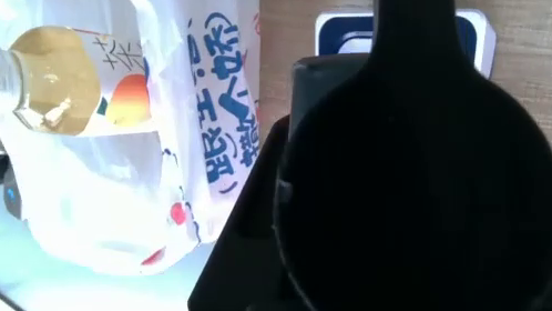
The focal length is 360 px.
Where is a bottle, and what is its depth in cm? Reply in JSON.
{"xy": [65, 79], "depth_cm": 21.4}
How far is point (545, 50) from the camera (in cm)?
20.7
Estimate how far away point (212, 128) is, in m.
0.237
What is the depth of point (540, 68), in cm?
20.9
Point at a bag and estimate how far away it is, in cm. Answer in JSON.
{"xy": [140, 0], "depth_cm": 20.1}
